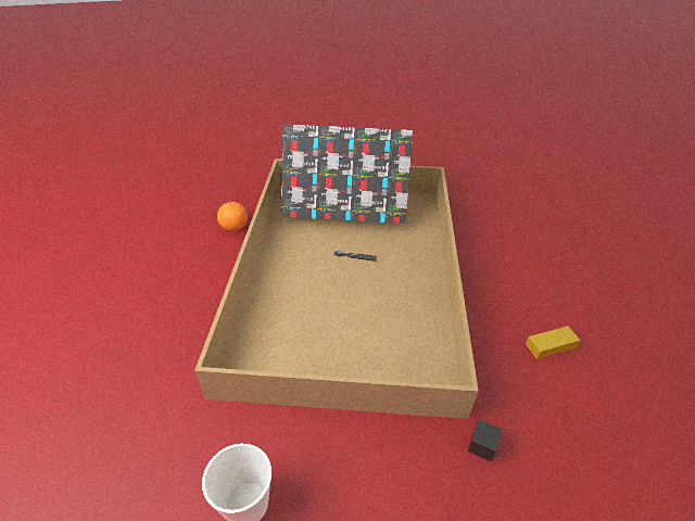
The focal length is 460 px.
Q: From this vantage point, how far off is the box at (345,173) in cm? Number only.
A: 98.0
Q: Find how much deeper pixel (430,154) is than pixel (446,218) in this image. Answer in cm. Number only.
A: 32.6
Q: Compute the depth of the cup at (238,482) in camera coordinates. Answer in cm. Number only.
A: 60.8
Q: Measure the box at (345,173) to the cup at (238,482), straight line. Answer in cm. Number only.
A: 62.0
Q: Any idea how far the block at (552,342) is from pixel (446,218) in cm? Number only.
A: 31.8
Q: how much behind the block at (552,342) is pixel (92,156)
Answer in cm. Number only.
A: 47.3
